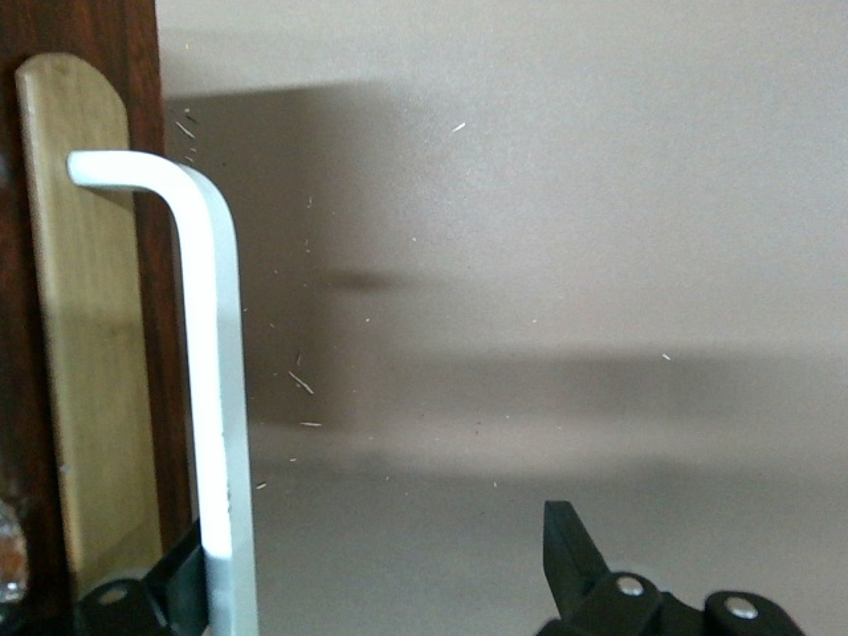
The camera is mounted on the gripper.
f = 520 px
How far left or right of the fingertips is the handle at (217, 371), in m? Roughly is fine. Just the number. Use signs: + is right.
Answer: -0.04
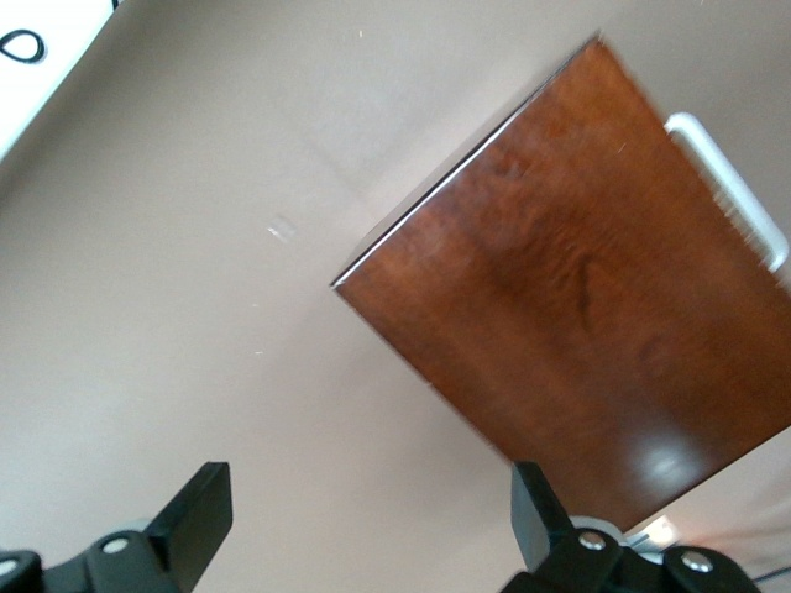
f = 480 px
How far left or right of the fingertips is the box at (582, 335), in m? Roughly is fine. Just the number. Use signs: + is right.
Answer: +0.15
